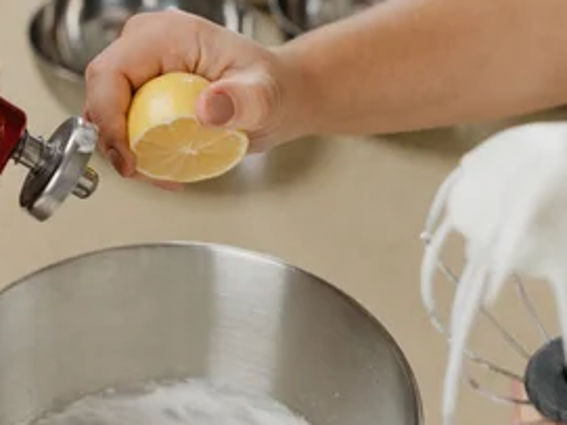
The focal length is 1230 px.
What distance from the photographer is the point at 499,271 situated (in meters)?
0.53

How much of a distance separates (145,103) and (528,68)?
342 millimetres

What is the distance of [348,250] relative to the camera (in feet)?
3.69

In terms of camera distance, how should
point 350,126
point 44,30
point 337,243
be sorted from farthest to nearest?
point 44,30 > point 337,243 > point 350,126

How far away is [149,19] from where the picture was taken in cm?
85

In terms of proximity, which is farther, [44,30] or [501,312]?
[44,30]

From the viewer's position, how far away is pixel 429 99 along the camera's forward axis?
0.96m

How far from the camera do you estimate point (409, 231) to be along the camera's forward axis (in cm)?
115

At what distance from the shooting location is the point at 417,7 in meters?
0.95

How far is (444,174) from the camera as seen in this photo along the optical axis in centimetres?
123

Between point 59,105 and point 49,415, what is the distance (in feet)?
1.75

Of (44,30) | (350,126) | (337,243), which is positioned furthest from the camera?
(44,30)

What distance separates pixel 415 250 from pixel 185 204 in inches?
8.7

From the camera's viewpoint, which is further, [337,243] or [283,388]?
[337,243]

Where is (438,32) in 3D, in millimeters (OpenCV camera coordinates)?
(118, -138, 949)

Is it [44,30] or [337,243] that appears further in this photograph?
[44,30]

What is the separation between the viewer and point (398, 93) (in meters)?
0.94

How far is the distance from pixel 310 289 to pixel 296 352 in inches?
2.1

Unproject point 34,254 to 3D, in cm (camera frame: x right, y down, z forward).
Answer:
(-22, 4, 108)

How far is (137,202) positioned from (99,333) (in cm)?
37

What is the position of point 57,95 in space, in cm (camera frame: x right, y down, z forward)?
(-23, -12, 124)

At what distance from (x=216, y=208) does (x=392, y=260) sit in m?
0.18

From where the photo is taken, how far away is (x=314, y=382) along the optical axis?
0.78 metres
